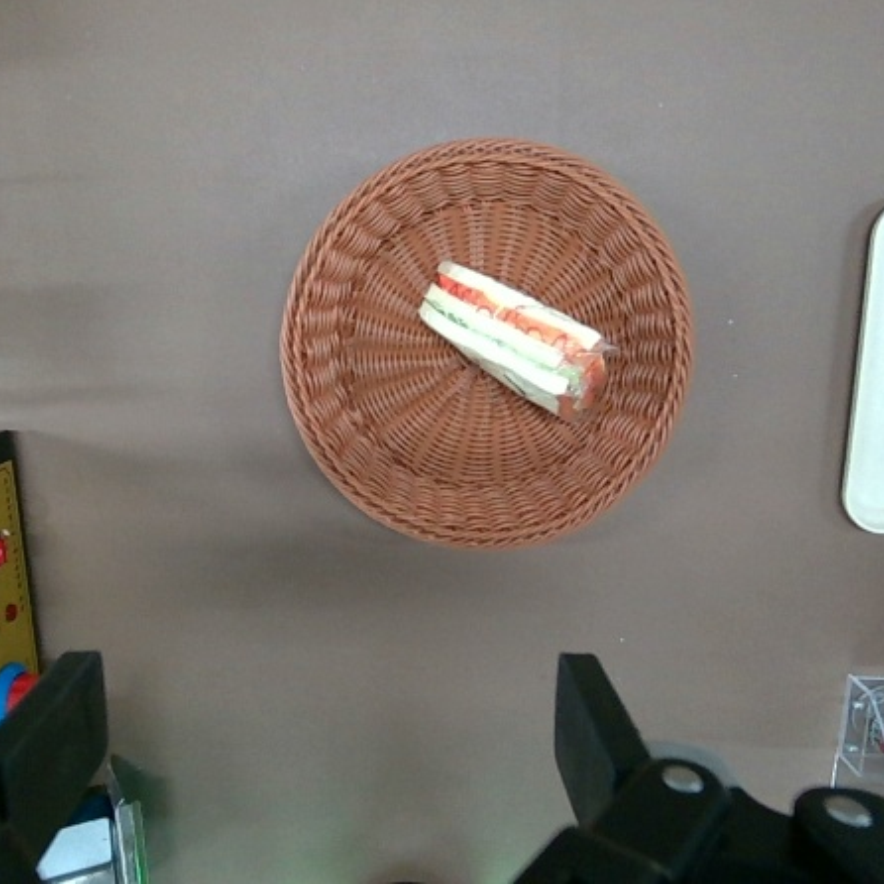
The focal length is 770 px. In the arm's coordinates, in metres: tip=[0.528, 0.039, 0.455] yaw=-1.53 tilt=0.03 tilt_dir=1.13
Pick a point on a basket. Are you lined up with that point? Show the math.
Basket: at (367, 411)
Where the gripper would land: (391, 399)
Offset right in the picture ≈ -0.018 m
Offset up in the picture ≈ -0.008 m
Picture right, in the arm's axes = (cos(yaw), sin(yaw)) = (cos(-1.53), sin(-1.53)) = (0.041, -0.999)
Picture up, in the arm's axes = (-sin(yaw), cos(yaw)) = (0.999, 0.041)
Move = offset right × picture right + offset up × picture up = -0.018 × (0.041, -0.999) + (-0.008) × (0.999, 0.041) = (-0.009, 0.018) m
Goal = tip + move = (0.528, 0.039) + (-0.009, 0.018) = (0.519, 0.057) m
Length of the move = √((-0.009)² + 0.018²) = 0.02012 m
Lined up (within 0.02 m)? 0.02012 ≥ 0.02, so no
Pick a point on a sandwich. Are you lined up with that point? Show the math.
Sandwich: at (518, 337)
Where the gripper would land: (391, 399)
Offset right in the picture ≈ 0.089 m
Offset up in the picture ≈ 0.050 m
Picture right, in the arm's axes = (cos(yaw), sin(yaw)) = (cos(-1.53), sin(-1.53)) = (0.041, -0.999)
Picture up, in the arm's axes = (-sin(yaw), cos(yaw)) = (0.999, 0.041)
Move = offset right × picture right + offset up × picture up = 0.089 × (0.041, -0.999) + 0.050 × (0.999, 0.041) = (0.054, -0.087) m
Goal = tip + move = (0.528, 0.039) + (0.054, -0.087) = (0.582, -0.048) m
Length of the move = √(0.054² + (-0.087)²) = 0.102 m
Lined up (within 0.02 m)? 0.102 ≥ 0.02, so no
